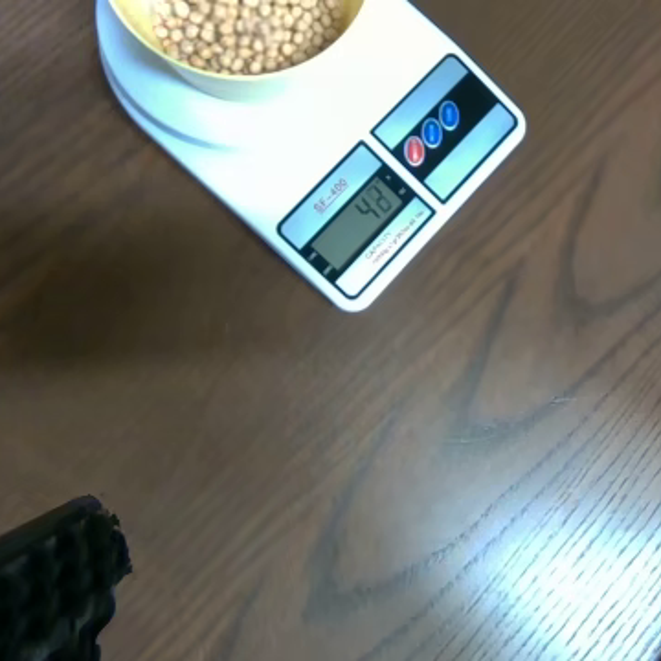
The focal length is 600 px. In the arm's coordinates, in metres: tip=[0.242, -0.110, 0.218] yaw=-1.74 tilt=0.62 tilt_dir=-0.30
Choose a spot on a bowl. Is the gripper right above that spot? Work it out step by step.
Bowl: at (228, 85)
Going straight down, the gripper lands at: (362, 462)
Gap right in the image: about -0.065 m
Gap up in the image: about 0.168 m
Image right, in the arm's axes = (cos(yaw), sin(yaw)) = (cos(-1.74), sin(-1.74)) = (-0.168, -0.986)
Image up, in the arm's axes = (-sin(yaw), cos(yaw)) = (0.986, -0.168)
Move = gap right * image right + gap up * image up = -0.065 * (-0.168, -0.986) + 0.168 * (0.986, -0.168) = (0.177, 0.036) m
Target = tip + move = (0.242, -0.110) + (0.177, 0.036) = (0.419, -0.074) m
Length of the move = sqrt(0.177^2 + 0.036^2) = 0.181 m
Lined up (within 0.02 m)? 0.181 >= 0.02, so no
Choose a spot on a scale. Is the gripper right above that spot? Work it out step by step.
Scale: at (347, 162)
Going straight down, the gripper lands at: (362, 462)
Gap right in the image: about -0.013 m
Gap up in the image: about 0.157 m
Image right, in the arm's axes = (cos(yaw), sin(yaw)) = (cos(-1.74), sin(-1.74)) = (-0.168, -0.986)
Image up, in the arm's axes = (-sin(yaw), cos(yaw)) = (0.986, -0.168)
Move = gap right * image right + gap up * image up = -0.013 * (-0.168, -0.986) + 0.157 * (0.986, -0.168) = (0.157, -0.014) m
Target = tip + move = (0.242, -0.110) + (0.157, -0.014) = (0.399, -0.124) m
Length of the move = sqrt(0.157^2 + (-0.014)^2) = 0.158 m
Lined up (within 0.02 m)? 0.158 >= 0.02, so no
